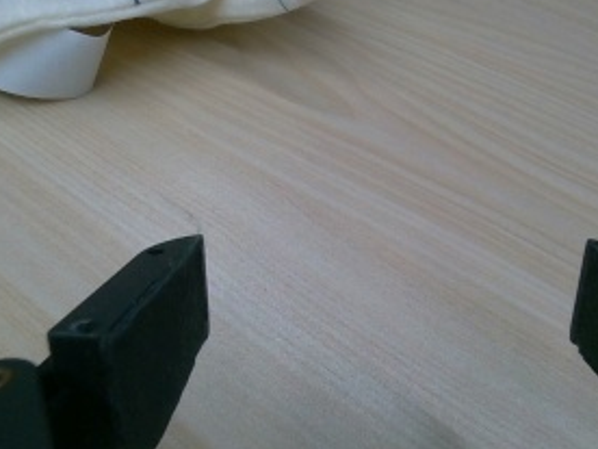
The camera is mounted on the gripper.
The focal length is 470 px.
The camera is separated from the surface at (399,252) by 16 cm.
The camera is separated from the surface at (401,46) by 24 cm.
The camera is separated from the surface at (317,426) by 12 cm.
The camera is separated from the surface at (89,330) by 7 cm.
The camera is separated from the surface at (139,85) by 20 cm.
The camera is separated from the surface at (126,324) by 7 cm.
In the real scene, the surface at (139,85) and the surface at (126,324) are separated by 16 cm, point to point.
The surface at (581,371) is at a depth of 13 cm.
